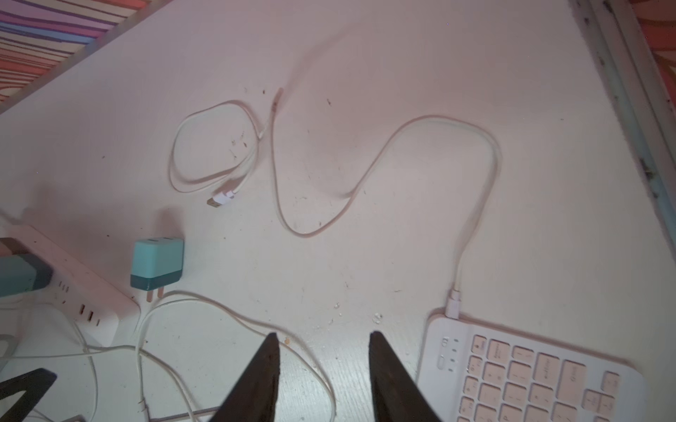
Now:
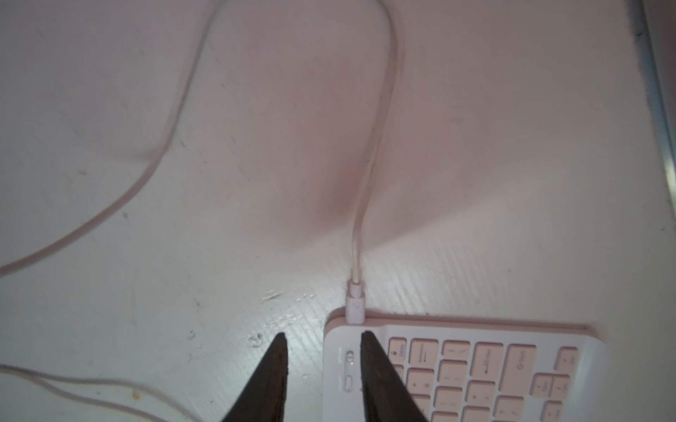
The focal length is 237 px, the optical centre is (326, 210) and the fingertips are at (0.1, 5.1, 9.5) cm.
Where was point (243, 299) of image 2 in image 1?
[376, 288]
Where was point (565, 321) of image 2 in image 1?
[609, 353]
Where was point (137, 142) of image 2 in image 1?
[339, 187]
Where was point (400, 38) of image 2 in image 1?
[499, 159]
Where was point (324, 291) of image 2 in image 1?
[431, 293]
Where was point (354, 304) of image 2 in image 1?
[453, 304]
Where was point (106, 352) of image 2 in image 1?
[279, 305]
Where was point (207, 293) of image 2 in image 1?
[355, 280]
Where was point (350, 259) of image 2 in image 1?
[453, 276]
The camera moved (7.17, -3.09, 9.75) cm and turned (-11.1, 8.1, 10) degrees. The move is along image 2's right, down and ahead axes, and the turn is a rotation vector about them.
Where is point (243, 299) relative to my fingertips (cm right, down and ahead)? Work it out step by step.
Same point in image 1: (376, 288)
Lens distortion: small
Corrected for the turn = (376, 288) rotated by (11.1, -8.1, -10) degrees = (349, 232)
Parallax in x = 349 − 243 = 106 px
Pixels from centre = 349 − 326 = 23 px
Depth = (focal length × move right − pixels from centre × move ahead) ÷ parallax = (237 × 7.17 − 23 × 9.75) ÷ 106 = (1699.29 − 224.25) ÷ 106 = 1475.04 ÷ 106 = 13.9 cm
Right of the camera ≈ -4.9 cm
Down from the camera ≈ 4.9 cm
From the fingertips = (right, down, depth) − fingertips = (-4.9, 4.9, 13.9) − (0.1, 5.1, 9.5) = (-5.0, -0.2, 4.4) cm
Between the fingers? no
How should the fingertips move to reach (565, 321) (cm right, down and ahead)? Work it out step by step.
Same point in image 1: (609, 353)
Lens distortion: small, but non-square pixels can throw off triangulation
Depth by eye ≈ 12.9 cm
Right of the camera ≈ 13.1 cm
Down from the camera ≈ 5.7 cm
From the fingertips = (right, down, depth) − fingertips = (13.1, 5.7, 12.9) − (0.1, 5.1, 9.5) = (13.0, 0.6, 3.4) cm
Between the fingers? no
